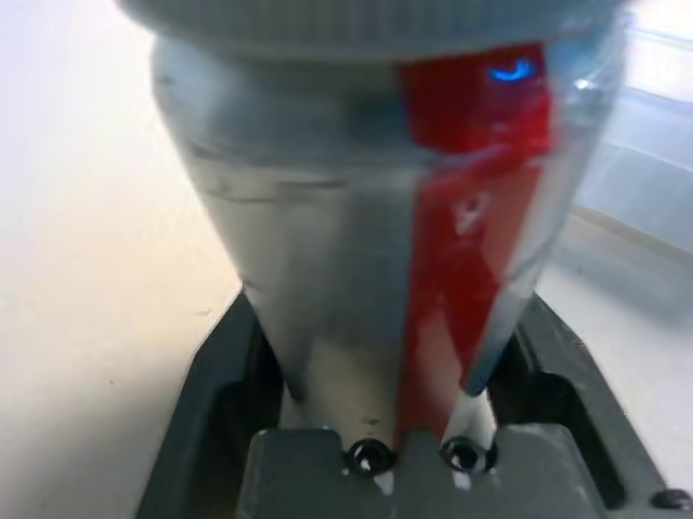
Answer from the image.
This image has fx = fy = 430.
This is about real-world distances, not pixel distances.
distance the spot at [143, 237] to the spot at [83, 275] ... 2.5 centimetres
distance between the spot at [619, 234] and the spot at [24, 494] ... 21.6 centimetres
depth to the spot at [24, 494] ... 11.0 centimetres
far object the spot at [161, 394] vs the spot at [143, 237] ... the spot at [143, 237]
nearest to cam (the spot at [119, 421]|the spot at [83, 275]) ... the spot at [119, 421]
range to the spot at [619, 234] ... 17.3 centimetres
the spot at [119, 421]–the spot at [571, 351] distance ... 11.9 centimetres
